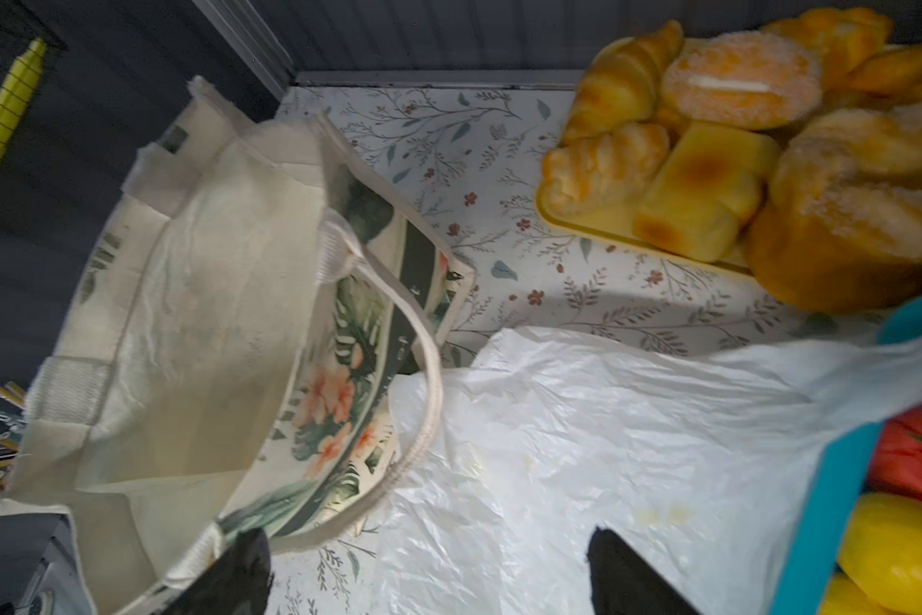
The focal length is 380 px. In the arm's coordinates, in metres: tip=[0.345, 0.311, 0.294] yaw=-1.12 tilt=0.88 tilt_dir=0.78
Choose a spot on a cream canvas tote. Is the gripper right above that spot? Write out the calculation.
Cream canvas tote: at (188, 330)
Spot straight below the gripper: (535, 504)
Error right in the picture ≈ -0.244 m
Error up in the picture ≈ 0.123 m
Picture right, in the arm's axes = (cos(yaw), sin(yaw)) = (cos(-1.12), sin(-1.12)) = (0.436, -0.900)
Picture up, in the arm's axes = (-sin(yaw), cos(yaw)) = (0.900, 0.436)
Move = error right * picture right + error up * picture up = -0.244 * (0.436, -0.900) + 0.123 * (0.900, 0.436) = (0.004, 0.273) m
Goal = tip + move = (0.345, 0.311) + (0.004, 0.273) = (0.349, 0.584) m
Length of the move = sqrt(0.004^2 + 0.273^2) = 0.273 m
Lined up (within 0.02 m)? 0.273 >= 0.02, so no
